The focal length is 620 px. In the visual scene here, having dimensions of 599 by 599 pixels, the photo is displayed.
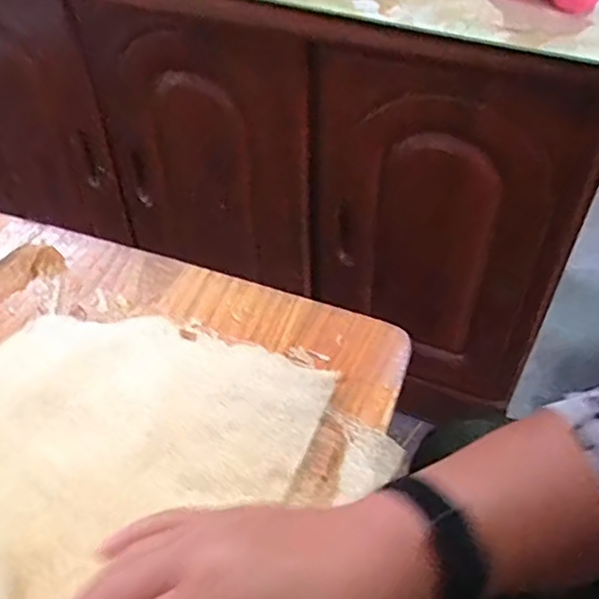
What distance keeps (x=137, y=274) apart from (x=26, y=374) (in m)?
0.14

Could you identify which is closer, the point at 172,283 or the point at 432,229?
the point at 172,283

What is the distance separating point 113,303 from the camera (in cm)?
56.7

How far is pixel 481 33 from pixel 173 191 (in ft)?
1.82

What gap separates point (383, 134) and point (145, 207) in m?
0.44

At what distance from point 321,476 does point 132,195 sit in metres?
0.68

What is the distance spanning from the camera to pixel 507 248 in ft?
2.72

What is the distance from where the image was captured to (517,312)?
2.950ft

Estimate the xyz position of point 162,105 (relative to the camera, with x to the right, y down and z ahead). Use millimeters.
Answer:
(-190, -269, 853)

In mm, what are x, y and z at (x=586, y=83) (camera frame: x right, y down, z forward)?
(270, -203, 563)

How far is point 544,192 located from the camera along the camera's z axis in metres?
0.74

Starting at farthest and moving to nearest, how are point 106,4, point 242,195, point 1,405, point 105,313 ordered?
point 242,195 > point 106,4 > point 105,313 > point 1,405

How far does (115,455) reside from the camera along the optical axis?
44.1 centimetres

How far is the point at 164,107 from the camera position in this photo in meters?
0.85

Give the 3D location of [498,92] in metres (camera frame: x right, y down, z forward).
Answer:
(0.201, -0.209, 0.608)

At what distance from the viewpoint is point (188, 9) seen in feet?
2.30

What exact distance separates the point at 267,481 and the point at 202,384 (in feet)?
0.31

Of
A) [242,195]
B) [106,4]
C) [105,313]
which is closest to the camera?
[105,313]

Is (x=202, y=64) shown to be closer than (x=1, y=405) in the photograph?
No

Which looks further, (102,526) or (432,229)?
(432,229)

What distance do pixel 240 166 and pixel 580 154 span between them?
45.4 centimetres

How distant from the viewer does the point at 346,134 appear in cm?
75.7

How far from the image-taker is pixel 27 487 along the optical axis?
0.42 metres
